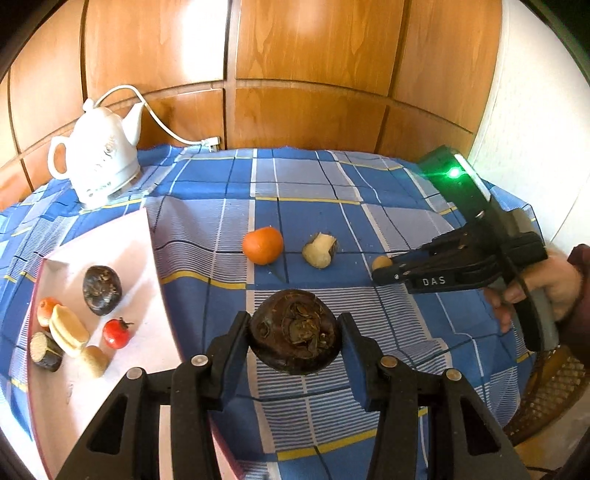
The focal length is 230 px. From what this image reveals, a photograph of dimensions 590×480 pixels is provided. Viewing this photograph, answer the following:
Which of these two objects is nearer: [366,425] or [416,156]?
[366,425]

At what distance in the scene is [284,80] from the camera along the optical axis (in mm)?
381

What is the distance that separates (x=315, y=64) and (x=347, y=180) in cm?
28.0

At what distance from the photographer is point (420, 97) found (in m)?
0.414

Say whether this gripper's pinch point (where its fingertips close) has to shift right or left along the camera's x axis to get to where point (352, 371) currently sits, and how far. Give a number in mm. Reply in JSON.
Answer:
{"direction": "right", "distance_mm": 24}

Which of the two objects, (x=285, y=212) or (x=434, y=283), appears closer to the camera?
(x=434, y=283)

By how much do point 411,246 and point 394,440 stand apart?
0.294 m

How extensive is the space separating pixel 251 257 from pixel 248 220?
0.271 feet

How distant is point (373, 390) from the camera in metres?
0.063

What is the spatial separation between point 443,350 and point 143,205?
16.14 inches

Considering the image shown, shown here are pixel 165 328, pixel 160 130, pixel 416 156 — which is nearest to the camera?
pixel 165 328

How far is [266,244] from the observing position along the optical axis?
0.720 ft

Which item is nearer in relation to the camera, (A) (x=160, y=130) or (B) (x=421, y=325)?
(B) (x=421, y=325)

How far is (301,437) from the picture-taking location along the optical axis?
0.123 meters

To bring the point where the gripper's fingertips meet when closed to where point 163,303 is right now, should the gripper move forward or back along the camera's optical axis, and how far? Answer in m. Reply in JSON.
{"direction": "forward", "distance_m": 0.025}

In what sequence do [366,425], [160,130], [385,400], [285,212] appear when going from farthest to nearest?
[160,130] → [285,212] → [366,425] → [385,400]

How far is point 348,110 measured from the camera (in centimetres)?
44.7

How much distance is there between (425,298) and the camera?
0.226 metres

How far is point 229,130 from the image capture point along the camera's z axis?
1.481ft

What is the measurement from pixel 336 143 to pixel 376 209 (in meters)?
0.268

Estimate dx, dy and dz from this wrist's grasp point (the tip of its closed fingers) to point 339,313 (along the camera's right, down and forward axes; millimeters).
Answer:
(44, 18, 77)

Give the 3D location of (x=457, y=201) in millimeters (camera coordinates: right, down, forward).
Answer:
(112, -38, 121)

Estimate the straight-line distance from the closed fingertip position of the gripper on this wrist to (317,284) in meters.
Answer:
0.103

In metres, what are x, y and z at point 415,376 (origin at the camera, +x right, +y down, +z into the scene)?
(0.043, 0.042, 0.063)

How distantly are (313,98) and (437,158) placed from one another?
0.422 metres

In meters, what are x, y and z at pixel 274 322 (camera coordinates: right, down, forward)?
(-0.008, 0.030, 0.101)

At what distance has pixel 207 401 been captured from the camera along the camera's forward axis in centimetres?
6.1
